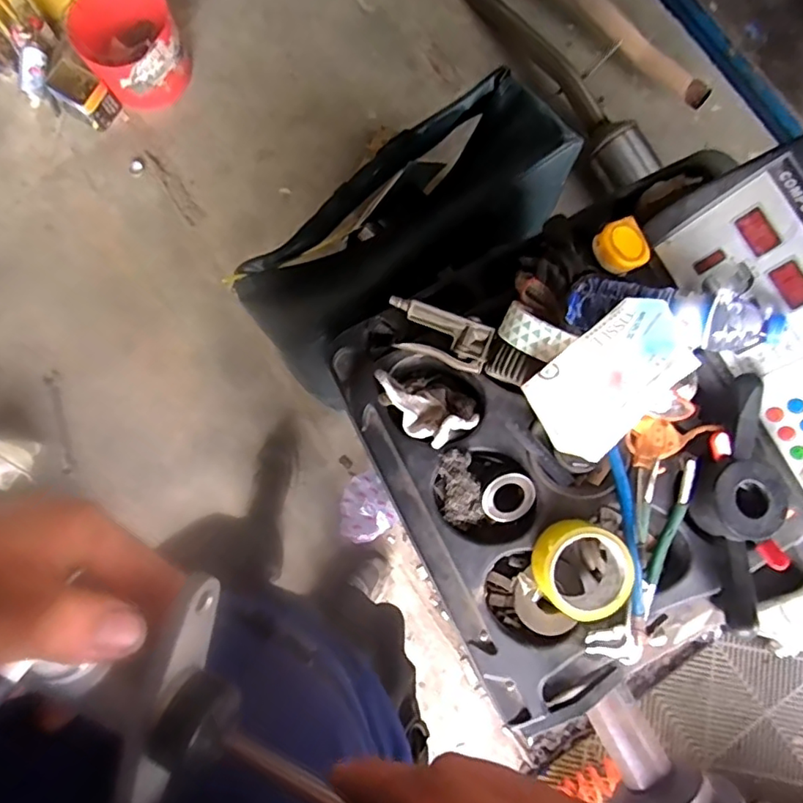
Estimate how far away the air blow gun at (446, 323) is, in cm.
64.0
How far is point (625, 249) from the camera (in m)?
0.649
